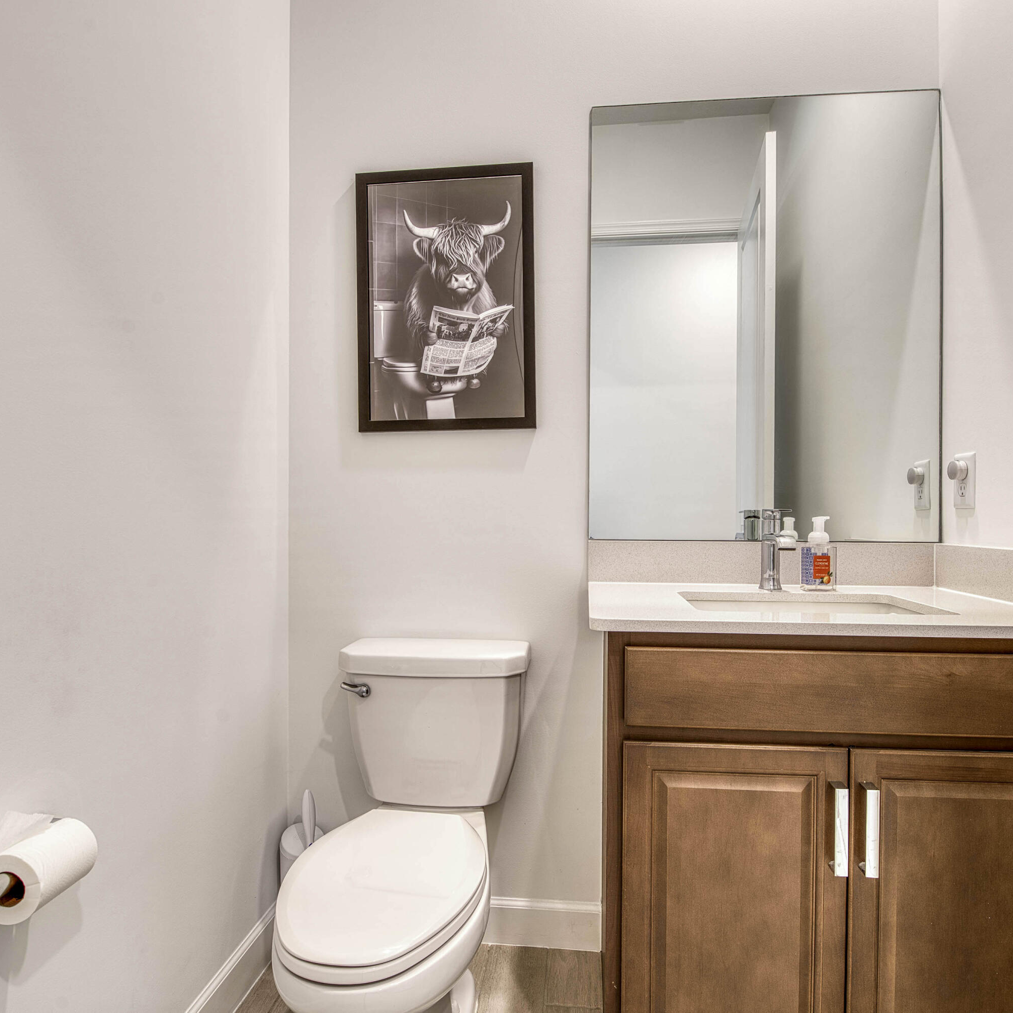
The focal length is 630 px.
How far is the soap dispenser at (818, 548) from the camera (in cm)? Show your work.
Edges: (818, 515), (818, 590)
Physical span ≈ 16.4 cm
Apparent span = 590 - 515 = 75 px
Distance from the camera = focal length · physical span / apparent span = 630 · 16.4 / 75 = 137.8 cm
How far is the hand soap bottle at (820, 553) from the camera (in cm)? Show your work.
Edges: (818, 515), (818, 590)
Physical span ≈ 16.4 cm
Apparent span = 590 - 515 = 75 px
Distance from the camera = focal length · physical span / apparent span = 630 · 16.4 / 75 = 137.8 cm
